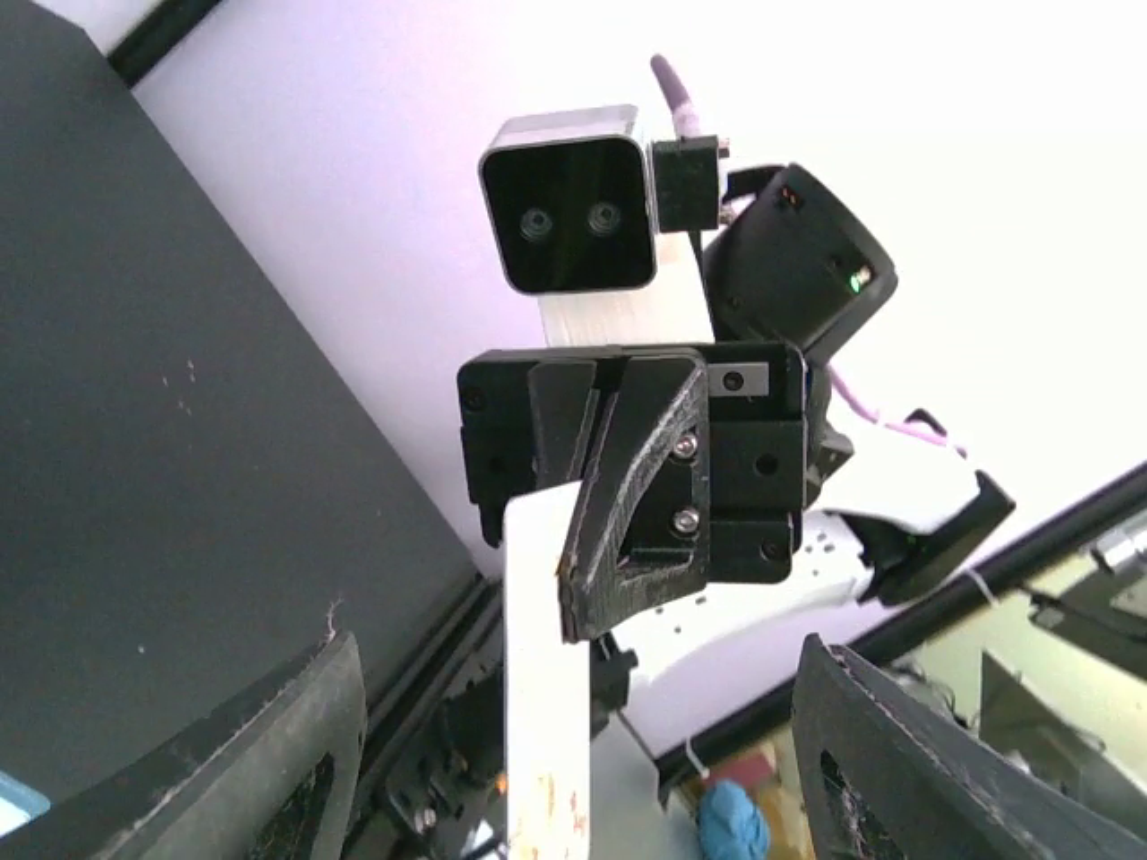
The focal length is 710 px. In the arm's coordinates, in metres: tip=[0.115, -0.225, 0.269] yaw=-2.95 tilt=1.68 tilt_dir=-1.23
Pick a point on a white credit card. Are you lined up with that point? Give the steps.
White credit card: pixel (547, 670)
Going straight down, the gripper lands: below the picture
Offset right in the picture ≈ 0.008 m
Offset up in the picture ≈ 0.025 m
Picture right, in the arm's axes = (cos(yaw), sin(yaw)) = (cos(-2.95), sin(-2.95)) = (-0.982, -0.190)
Picture up, in the arm's axes = (-sin(yaw), cos(yaw)) = (0.190, -0.982)
Move = offset right · picture right + offset up · picture up = 0.008 · (-0.982, -0.190) + 0.025 · (0.190, -0.982) = (-0.003, -0.026) m
Target = tip + move = (0.115, -0.225) + (-0.003, -0.026) = (0.112, -0.251) m
Distance to move = √((-0.003)² + (-0.026)²) = 0.026 m
Lined up (within 0.02 m)? 0.026 ≥ 0.02, so no
